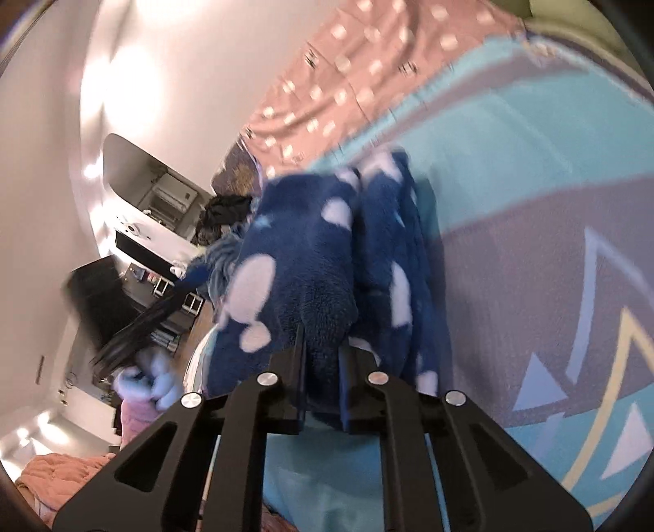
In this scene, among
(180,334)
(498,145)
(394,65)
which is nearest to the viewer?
(498,145)

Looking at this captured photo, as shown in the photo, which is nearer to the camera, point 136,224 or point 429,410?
point 429,410

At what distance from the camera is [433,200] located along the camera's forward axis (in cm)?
24.7

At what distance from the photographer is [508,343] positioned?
4.94 inches

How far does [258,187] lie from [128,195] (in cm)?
294.1

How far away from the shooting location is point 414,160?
1.041ft

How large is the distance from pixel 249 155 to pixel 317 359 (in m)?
1.54

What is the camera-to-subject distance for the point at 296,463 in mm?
189

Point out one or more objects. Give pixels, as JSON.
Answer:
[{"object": "fleece", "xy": [311, 262]}]

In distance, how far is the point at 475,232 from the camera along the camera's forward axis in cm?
18.8

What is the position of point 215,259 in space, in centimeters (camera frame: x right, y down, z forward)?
(-54.3, -4.1, 118.5)

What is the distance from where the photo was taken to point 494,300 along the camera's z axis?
0.483ft

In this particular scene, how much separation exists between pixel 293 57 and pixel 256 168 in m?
0.71

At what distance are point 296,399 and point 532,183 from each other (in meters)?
0.24

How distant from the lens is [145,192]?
10.481 feet

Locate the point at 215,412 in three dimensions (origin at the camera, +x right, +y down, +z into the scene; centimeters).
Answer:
(-3.7, 5.0, 7.1)

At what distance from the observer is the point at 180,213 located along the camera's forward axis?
3.62m

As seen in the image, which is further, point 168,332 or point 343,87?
point 168,332
